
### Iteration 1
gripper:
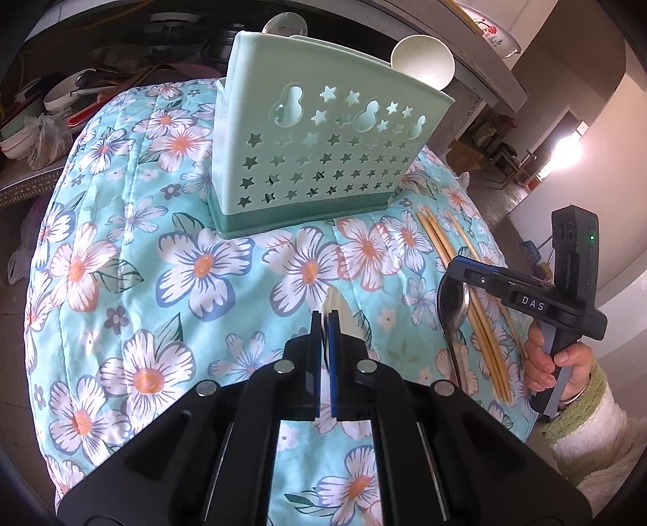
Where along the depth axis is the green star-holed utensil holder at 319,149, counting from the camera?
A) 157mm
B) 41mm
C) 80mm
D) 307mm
A
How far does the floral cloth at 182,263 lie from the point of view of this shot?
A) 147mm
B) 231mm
A
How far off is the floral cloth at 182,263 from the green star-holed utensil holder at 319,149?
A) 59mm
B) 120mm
B
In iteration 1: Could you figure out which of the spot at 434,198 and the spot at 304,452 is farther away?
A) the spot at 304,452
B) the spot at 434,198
B

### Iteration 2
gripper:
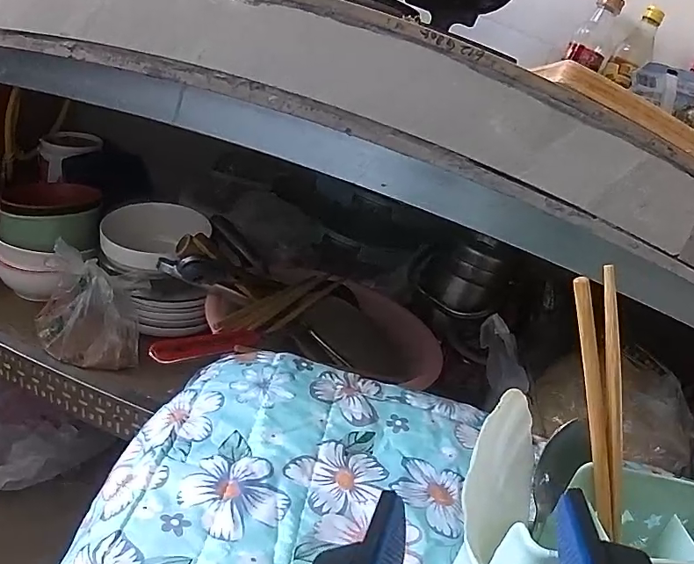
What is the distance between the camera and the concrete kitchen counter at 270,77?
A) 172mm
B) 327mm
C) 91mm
B
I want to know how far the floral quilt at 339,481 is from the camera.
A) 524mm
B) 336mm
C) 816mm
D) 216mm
B
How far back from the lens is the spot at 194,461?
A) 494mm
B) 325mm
B
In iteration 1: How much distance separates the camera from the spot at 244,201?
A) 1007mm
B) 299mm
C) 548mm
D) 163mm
D
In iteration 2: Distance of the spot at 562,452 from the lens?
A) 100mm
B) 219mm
B
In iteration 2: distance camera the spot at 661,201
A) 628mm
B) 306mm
B
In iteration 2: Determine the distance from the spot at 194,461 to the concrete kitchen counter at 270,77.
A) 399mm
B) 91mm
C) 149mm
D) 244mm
D
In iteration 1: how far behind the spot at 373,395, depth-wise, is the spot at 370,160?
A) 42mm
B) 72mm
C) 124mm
C
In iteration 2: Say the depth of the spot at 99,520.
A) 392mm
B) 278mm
B
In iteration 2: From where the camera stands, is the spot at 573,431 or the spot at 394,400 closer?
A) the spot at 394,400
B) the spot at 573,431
B
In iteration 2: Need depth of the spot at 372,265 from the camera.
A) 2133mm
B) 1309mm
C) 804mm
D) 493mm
C
